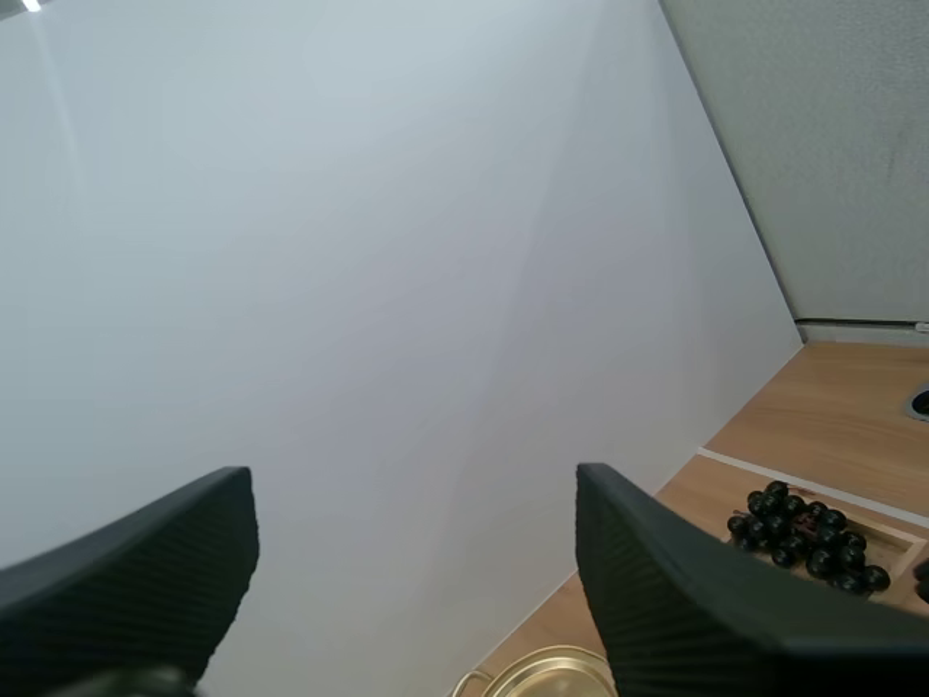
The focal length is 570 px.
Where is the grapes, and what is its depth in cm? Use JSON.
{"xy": [806, 539], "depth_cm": 54.7}
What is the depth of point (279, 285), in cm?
54.6
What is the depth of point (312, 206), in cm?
55.5
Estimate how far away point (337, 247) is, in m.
0.566
